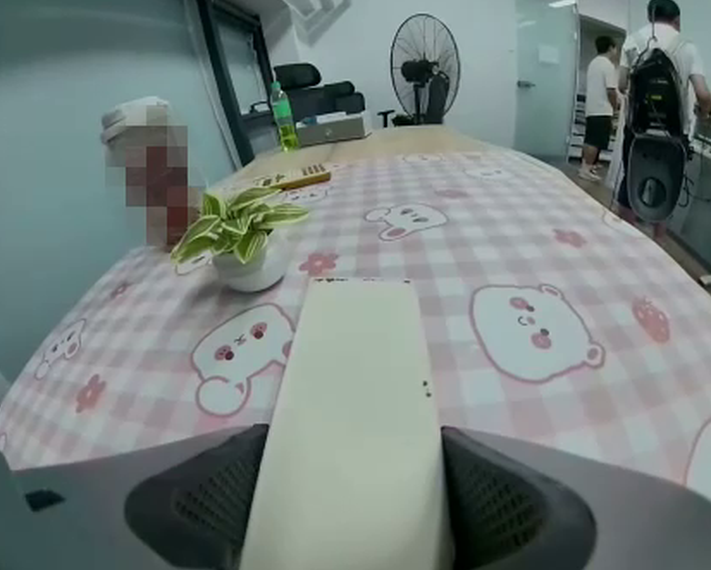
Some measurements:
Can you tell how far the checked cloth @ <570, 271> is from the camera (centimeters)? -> 17.3 cm
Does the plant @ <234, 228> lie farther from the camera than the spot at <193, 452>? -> yep
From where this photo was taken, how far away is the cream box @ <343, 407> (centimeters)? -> 9.9 cm
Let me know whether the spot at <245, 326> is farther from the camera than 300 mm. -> nope
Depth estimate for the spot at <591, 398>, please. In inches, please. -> 3.8 in
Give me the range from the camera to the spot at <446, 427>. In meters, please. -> 0.090 m
